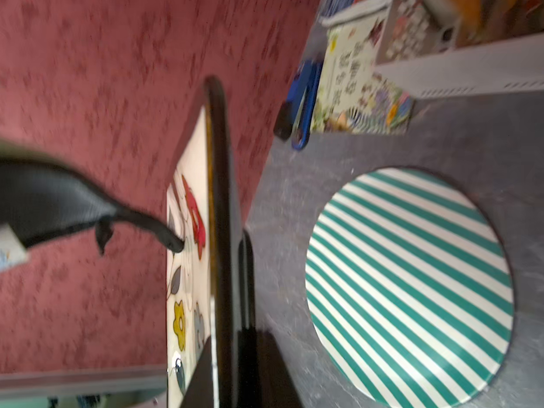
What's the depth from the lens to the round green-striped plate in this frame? ~332mm
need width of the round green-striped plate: ~249mm
